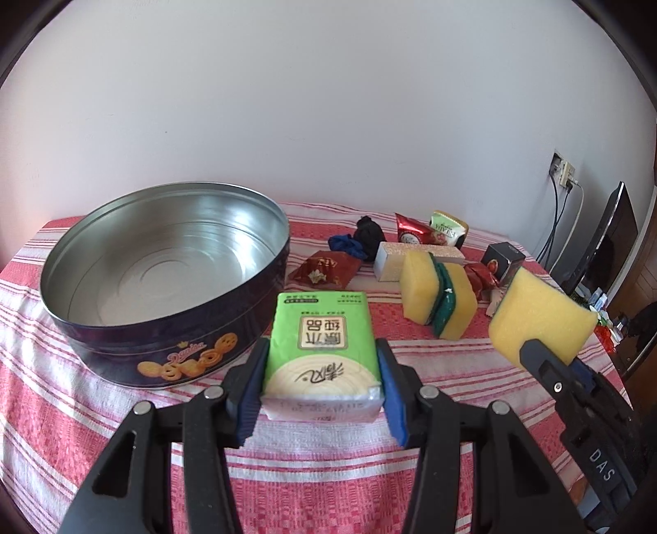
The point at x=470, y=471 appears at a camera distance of 5 inches.
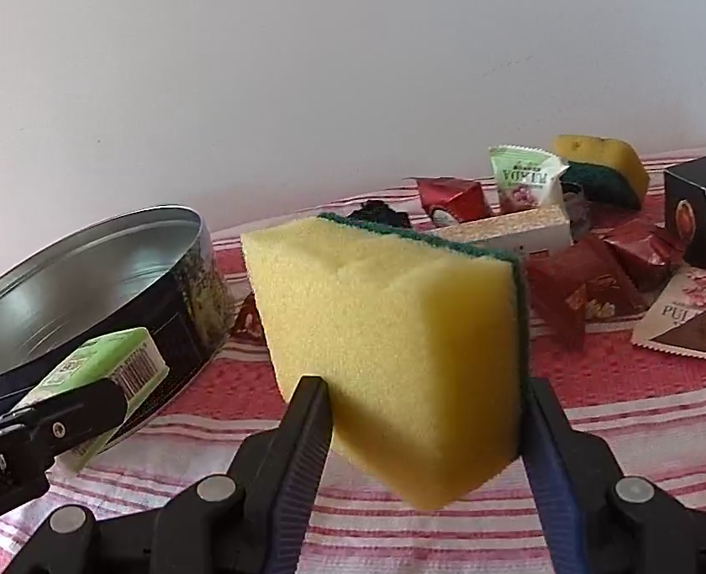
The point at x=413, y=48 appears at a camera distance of 17 inches.
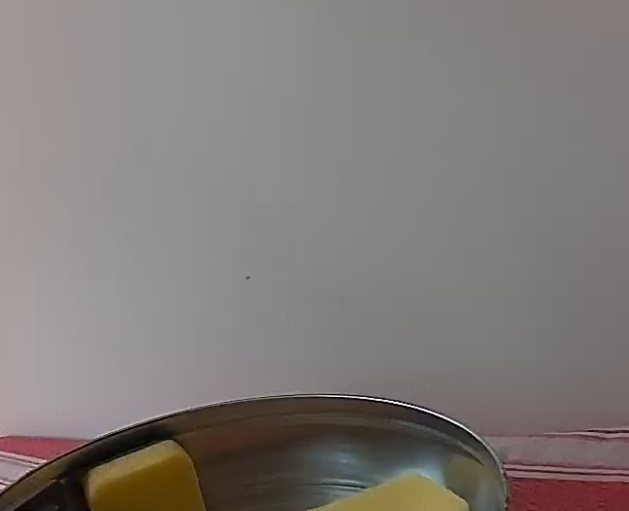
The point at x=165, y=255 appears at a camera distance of 19 inches.
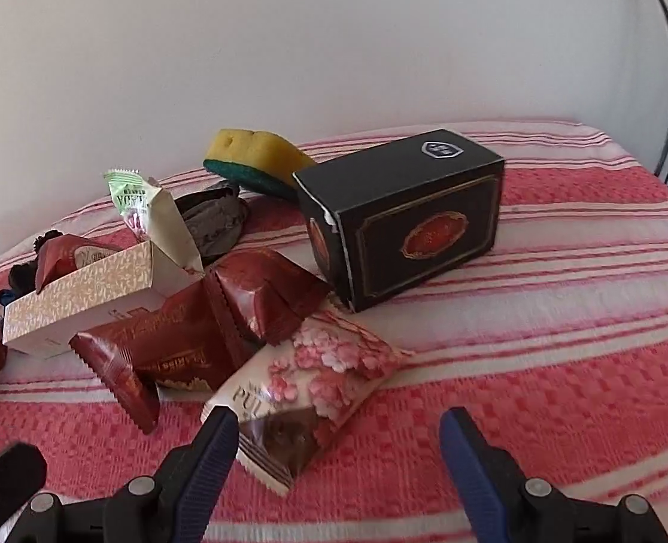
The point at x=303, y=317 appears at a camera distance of 6 inches.
